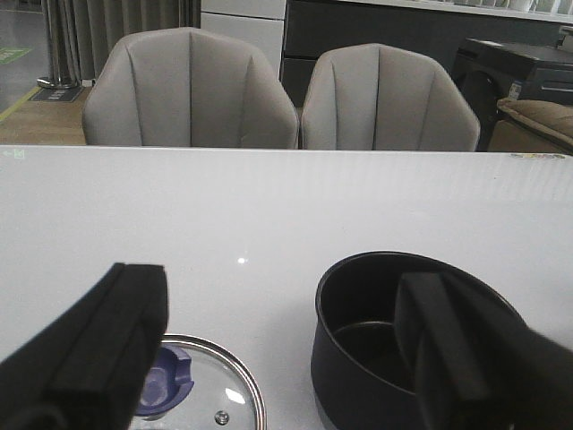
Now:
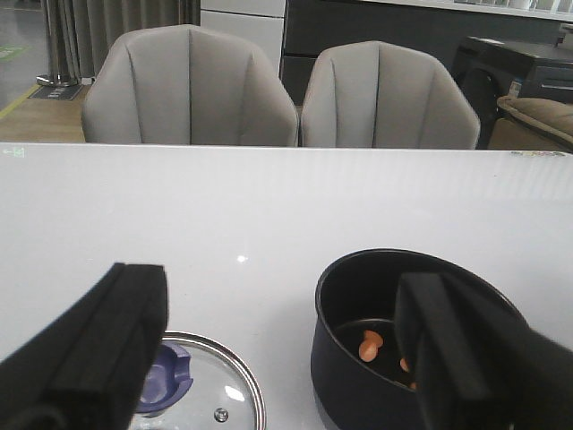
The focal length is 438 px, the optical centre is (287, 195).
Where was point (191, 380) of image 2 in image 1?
[191, 382]
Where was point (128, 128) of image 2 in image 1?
[129, 130]
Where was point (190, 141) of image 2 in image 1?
[190, 144]
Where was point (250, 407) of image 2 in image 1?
[250, 409]
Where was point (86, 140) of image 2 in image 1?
[87, 142]
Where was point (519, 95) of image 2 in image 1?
[519, 97]
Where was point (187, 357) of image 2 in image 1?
[188, 360]
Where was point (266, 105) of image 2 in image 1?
[266, 107]
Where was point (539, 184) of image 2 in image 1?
[539, 186]
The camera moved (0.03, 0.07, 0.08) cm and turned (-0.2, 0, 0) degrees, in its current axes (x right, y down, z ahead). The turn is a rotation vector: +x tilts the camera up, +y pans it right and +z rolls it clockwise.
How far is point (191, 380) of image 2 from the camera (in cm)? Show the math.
Same point in image 1: (191, 382)
Lens distortion: small
Corrected for the turn = (191, 382) rotated by (0.2, 0, 0) degrees = (191, 380)
Shift in x = 191 - 191 = 0 px, too small to triangulate
Depth by eye: about 31.3 cm
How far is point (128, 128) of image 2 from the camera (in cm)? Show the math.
Same point in image 1: (129, 130)
Lens distortion: small
Corrected for the turn = (129, 130) rotated by (0.2, 0, 0) degrees = (129, 128)
Shift in x = 129 - 128 = 1 px, too small to triangulate
Depth by eye: about 101.5 cm
